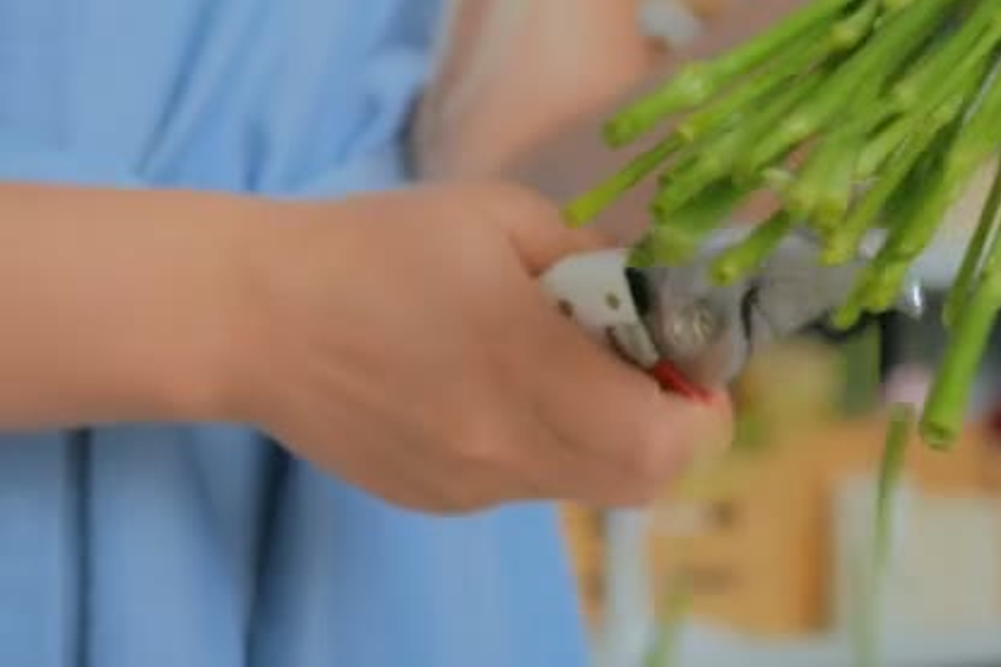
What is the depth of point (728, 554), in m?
3.24
